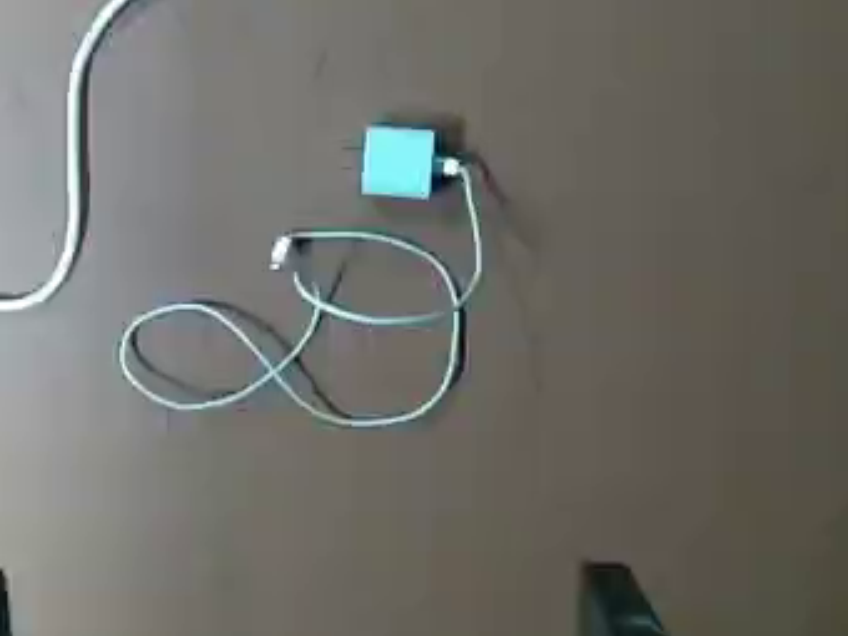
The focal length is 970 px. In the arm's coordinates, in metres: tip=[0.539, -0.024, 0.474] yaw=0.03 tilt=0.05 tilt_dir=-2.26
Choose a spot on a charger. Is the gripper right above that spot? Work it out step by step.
Charger: pixel (405, 165)
Going straight down, the gripper lands at: (368, 208)
Error right in the picture ≈ 0.023 m
Error up in the picture ≈ 0.029 m
Picture right, in the arm's axes = (cos(yaw), sin(yaw)) = (cos(0.03), sin(0.03)) = (1.000, 0.030)
Picture up, in the arm's axes = (-sin(yaw), cos(yaw)) = (-0.030, 1.000)
Move = error right × picture right + error up × picture up = 0.023 × (1.000, 0.030) + 0.029 × (-0.030, 1.000) = (0.022, 0.030) m
Goal = tip + move = (0.539, -0.024) + (0.022, 0.030) = (0.561, 0.006) m
Length of the move = √(0.022² + 0.030²) = 0.037 m
Lined up (within 0.02 m)? 0.037 ≥ 0.02, so no
